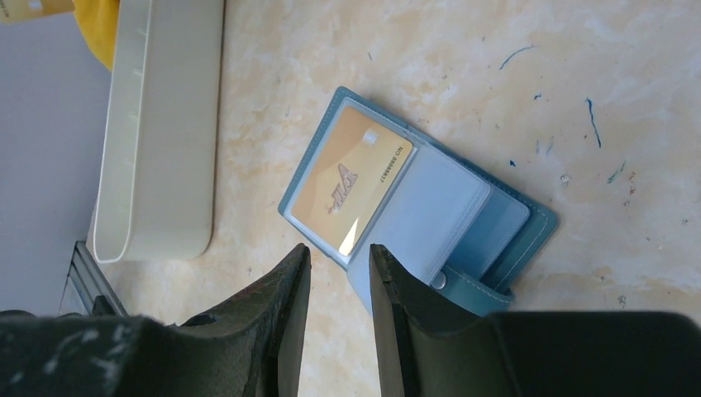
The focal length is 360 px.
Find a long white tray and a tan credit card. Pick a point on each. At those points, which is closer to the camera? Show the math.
Long white tray: pixel (156, 177), depth ≈ 32.4 cm
Tan credit card: pixel (364, 155), depth ≈ 22.9 cm
Compare the depths: 22.9 < 32.4
Answer: tan credit card
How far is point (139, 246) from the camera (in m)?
0.31
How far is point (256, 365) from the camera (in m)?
0.06
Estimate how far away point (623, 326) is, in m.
0.03
